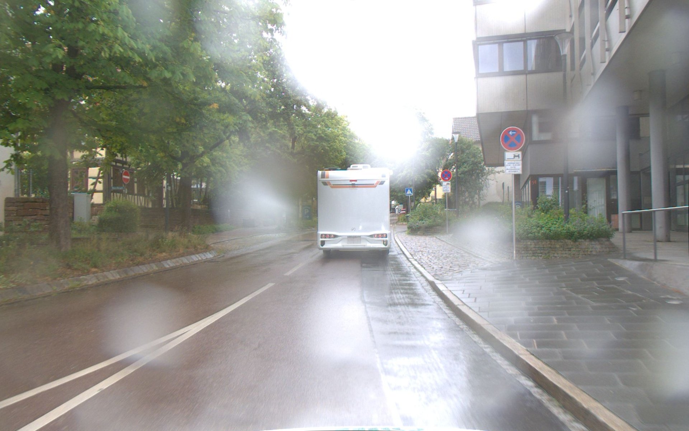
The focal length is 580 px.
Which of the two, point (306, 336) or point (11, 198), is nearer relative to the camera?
point (306, 336)

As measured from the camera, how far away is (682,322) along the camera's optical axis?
6.72m

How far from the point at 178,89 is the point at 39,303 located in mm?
7198

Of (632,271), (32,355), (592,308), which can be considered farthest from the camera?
(632,271)

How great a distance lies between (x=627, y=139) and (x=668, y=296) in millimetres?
21306

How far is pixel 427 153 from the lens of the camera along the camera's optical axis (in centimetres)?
5808

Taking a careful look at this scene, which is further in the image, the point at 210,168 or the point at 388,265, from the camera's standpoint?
the point at 210,168

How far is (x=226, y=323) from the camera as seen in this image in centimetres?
750

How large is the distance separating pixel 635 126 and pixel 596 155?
7.02 feet

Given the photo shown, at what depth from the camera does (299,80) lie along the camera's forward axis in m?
23.6

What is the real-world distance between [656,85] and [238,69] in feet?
39.9

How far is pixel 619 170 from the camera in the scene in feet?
72.1

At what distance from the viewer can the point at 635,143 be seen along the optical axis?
1070 inches

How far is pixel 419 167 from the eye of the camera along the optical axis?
60.0 metres

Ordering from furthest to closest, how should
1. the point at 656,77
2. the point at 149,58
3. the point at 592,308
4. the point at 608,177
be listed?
the point at 608,177, the point at 656,77, the point at 149,58, the point at 592,308

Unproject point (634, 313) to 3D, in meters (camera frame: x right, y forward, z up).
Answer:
(3.62, 7.38, -1.23)

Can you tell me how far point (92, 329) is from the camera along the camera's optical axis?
23.7 ft

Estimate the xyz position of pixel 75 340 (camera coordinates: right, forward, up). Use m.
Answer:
(-3.10, 6.56, -1.39)

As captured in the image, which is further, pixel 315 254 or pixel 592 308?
pixel 315 254

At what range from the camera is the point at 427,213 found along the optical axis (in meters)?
33.4

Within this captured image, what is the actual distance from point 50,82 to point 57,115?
7.06 ft

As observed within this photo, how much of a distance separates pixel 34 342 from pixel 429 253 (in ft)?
42.0

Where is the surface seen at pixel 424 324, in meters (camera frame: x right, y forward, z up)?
(1.00, 7.75, -1.43)
